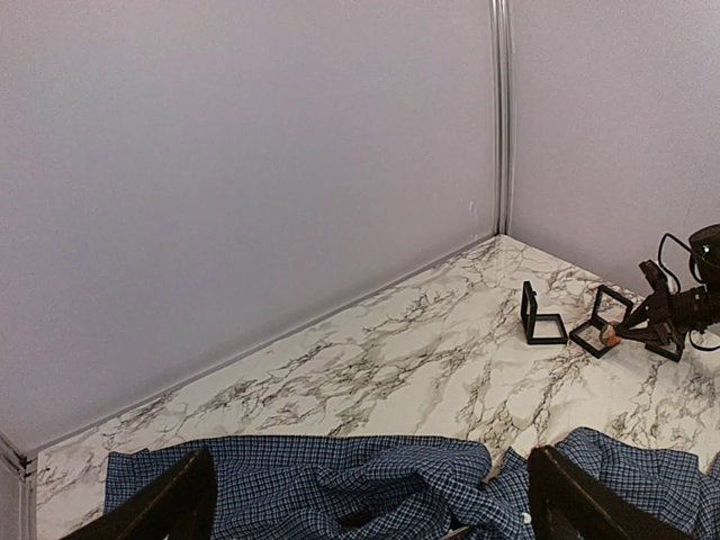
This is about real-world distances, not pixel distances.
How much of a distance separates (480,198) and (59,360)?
92.3cm

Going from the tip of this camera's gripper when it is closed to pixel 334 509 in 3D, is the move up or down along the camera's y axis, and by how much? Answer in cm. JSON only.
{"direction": "down", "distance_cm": 19.6}

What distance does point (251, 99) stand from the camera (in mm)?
500

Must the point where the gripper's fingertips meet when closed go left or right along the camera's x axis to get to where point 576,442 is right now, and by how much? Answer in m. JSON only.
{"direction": "right", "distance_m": 0.241}

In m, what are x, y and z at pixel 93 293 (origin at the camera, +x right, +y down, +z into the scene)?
(-0.407, 0.024, 0.464)

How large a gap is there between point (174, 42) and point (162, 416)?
0.555 metres

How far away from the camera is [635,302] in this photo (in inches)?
24.66

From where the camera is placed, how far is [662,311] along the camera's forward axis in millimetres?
395

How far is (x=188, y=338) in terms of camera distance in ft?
1.904

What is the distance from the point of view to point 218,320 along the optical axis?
0.603 meters

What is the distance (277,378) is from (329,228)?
0.888ft

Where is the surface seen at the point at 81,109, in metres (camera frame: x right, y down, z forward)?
(-0.377, -0.220, 0.368)

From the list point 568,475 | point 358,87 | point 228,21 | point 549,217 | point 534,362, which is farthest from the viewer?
point 549,217

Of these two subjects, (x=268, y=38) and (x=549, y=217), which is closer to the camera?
(x=268, y=38)

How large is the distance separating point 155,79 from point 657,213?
0.871 metres

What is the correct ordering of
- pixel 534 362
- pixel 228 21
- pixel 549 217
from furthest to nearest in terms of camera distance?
pixel 549 217, pixel 534 362, pixel 228 21

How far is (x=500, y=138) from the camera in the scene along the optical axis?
81.9 centimetres

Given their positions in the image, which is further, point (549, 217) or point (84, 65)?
point (549, 217)

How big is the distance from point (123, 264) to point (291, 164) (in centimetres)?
30.5

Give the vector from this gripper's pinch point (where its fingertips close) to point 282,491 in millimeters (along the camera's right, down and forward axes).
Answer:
(-96, 187, 280)

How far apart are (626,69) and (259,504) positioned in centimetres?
89.0

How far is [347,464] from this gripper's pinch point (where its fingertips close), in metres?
0.377

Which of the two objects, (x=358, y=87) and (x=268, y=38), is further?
(x=358, y=87)

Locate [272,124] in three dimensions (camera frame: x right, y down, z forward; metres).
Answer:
(-0.144, -0.232, 0.534)

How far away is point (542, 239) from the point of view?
0.854 meters

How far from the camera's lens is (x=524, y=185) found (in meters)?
0.843

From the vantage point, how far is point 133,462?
0.400m
